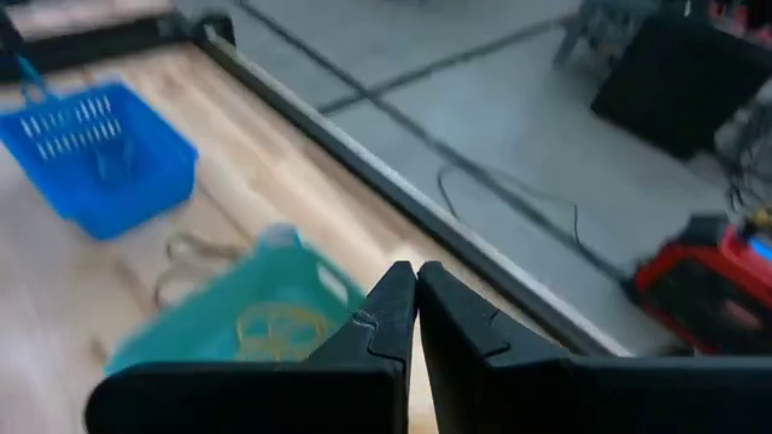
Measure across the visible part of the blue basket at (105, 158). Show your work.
Physical size ≈ 15.4 cm
Edges: (45, 100), (157, 212)
Size in the image = √((157 - 45)² + (212 - 100)²) = 158 px
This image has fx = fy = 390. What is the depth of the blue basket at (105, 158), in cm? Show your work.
Distance from the camera = focal length · physical size / size in the image = 390 · 15.4 / 158 = 38.0 cm
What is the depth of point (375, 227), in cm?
40.2
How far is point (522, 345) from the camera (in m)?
0.063
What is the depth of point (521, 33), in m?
2.902
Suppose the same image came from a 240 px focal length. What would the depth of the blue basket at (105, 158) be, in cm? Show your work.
Distance from the camera = focal length · physical size / size in the image = 240 · 15.4 / 158 = 23.4 cm
